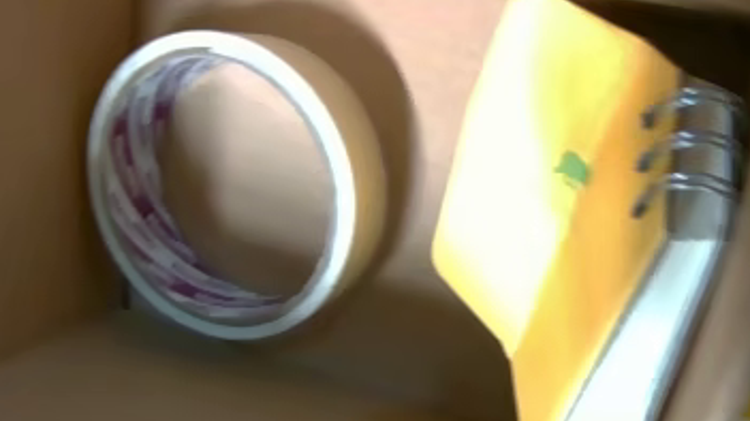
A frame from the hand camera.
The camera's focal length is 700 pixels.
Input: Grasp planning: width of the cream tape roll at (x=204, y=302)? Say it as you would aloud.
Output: nine centimetres
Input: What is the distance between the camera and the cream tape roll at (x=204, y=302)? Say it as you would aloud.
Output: twenty-two centimetres
